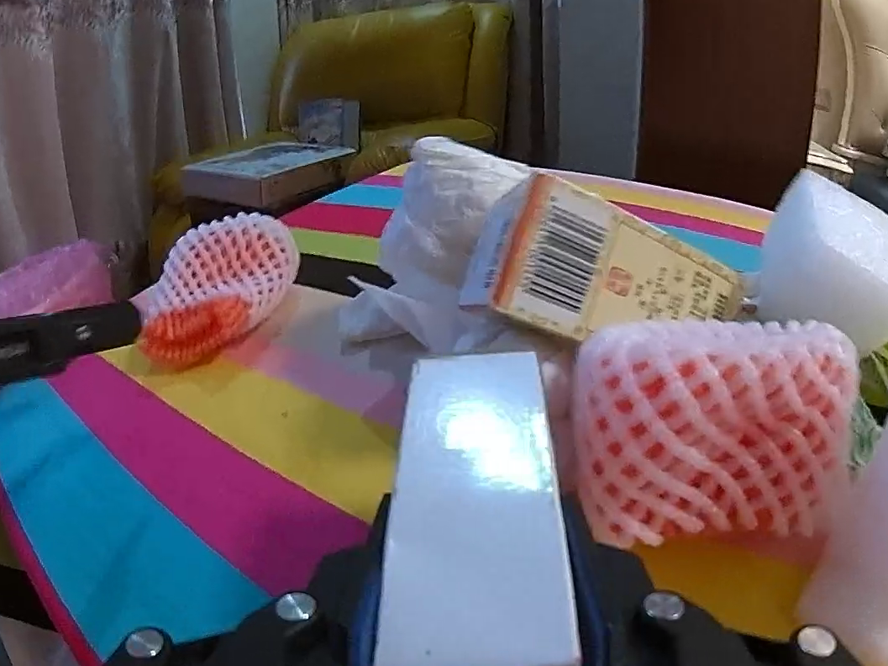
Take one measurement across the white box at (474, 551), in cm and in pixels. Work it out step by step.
True span ~ 3.5 cm
Edge pixels: (385, 543), (568, 560)
Span in the image = sqrt((568 - 385)**2 + (560 - 543)**2) = 184 px
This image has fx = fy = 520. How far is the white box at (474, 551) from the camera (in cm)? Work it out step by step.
Distance from the camera = focal length * true span / span in the image = 520 * 3.5 / 184 = 9.9 cm
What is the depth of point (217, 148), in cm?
130.2
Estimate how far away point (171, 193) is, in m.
1.153
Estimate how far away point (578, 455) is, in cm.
15.1
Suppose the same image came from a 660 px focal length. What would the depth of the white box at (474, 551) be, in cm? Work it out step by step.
Distance from the camera = focal length * true span / span in the image = 660 * 3.5 / 184 = 12.6 cm
